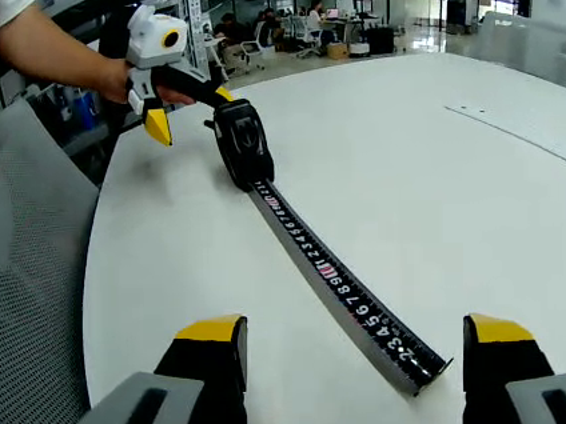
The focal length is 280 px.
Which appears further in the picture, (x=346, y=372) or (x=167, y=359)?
(x=346, y=372)

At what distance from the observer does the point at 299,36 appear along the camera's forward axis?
4467mm

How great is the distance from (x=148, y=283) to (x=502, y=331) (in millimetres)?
249

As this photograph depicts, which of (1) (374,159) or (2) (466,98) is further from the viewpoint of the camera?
(2) (466,98)

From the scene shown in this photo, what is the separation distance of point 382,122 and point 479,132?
15.1 cm

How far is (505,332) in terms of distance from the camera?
70mm

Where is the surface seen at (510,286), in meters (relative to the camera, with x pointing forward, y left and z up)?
(0.152, -0.160, -0.060)

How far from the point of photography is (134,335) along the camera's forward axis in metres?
0.187

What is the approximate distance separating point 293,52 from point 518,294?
541.1cm

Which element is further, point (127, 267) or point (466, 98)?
point (466, 98)

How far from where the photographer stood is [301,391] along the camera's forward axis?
0.467ft

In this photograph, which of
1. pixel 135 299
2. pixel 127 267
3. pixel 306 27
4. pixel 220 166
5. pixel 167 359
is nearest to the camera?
pixel 167 359

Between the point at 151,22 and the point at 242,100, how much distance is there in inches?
6.90

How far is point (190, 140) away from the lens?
45.3cm

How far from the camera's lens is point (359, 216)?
0.803 ft

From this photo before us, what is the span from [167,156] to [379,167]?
32.1 centimetres

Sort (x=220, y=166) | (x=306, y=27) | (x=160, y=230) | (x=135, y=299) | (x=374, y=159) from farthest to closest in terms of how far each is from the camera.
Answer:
(x=306, y=27) → (x=220, y=166) → (x=374, y=159) → (x=160, y=230) → (x=135, y=299)

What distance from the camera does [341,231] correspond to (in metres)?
0.235

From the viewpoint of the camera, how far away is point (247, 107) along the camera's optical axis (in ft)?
0.920

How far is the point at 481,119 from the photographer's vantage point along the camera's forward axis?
0.358m

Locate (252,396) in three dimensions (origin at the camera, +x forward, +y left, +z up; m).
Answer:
(0.144, 0.024, -0.110)

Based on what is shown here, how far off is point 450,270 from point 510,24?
1104 mm

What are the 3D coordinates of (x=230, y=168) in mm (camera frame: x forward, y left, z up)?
(309, 59, 46)
